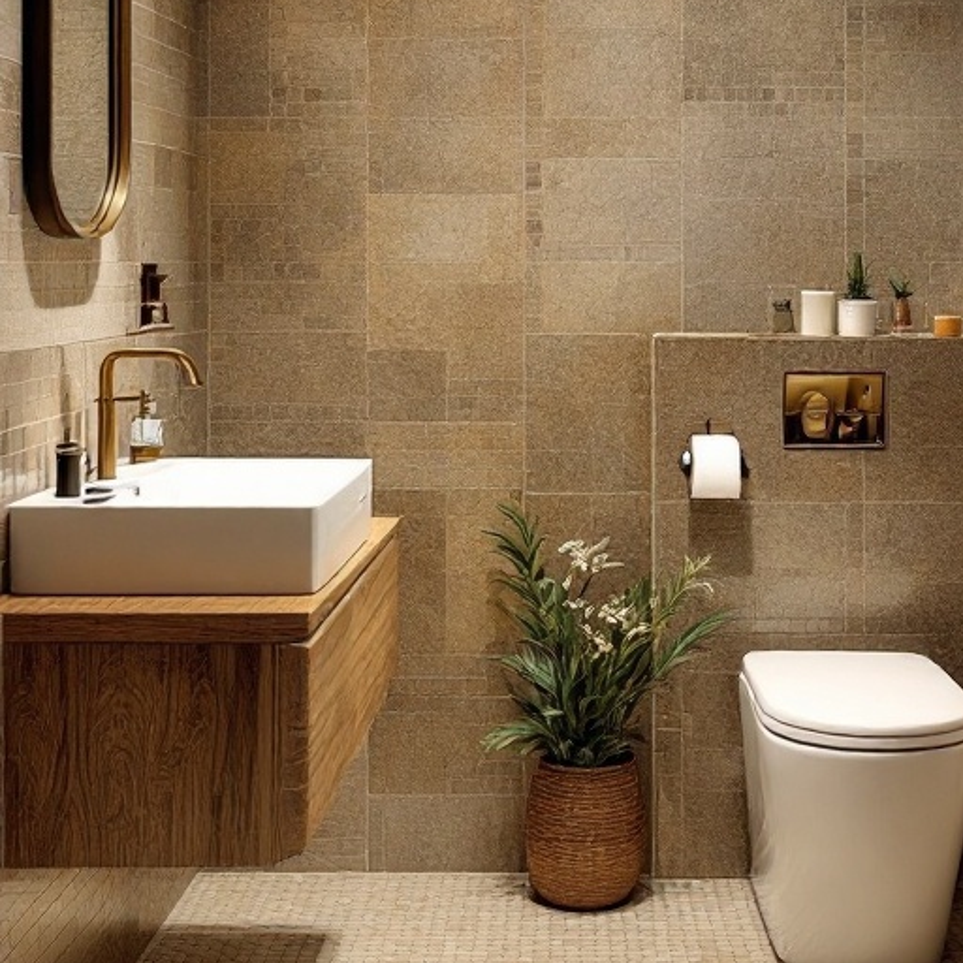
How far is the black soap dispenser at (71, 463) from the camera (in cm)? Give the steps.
Opposite edges: (67, 436), (67, 499)
True size ≈ 8.9 cm
Size in the image = 499 − 436 = 63 px
Focal length ≈ 1540 px
Distance = focal length × true size ÷ size in the image = 1540 × 8.9 ÷ 63 = 217.6 cm
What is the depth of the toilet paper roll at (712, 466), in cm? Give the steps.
Opposite edges: (715, 433), (715, 500)
True size ≈ 12.7 cm
Size in the image = 500 − 433 = 67 px
Distance = focal length × true size ÷ size in the image = 1540 × 12.7 ÷ 67 = 291.9 cm
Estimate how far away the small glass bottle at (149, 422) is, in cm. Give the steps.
Opposite edges: (145, 391), (145, 462)
True size ≈ 11.8 cm
Size in the image = 462 − 391 = 71 px
Distance = focal length × true size ÷ size in the image = 1540 × 11.8 ÷ 71 = 255.9 cm
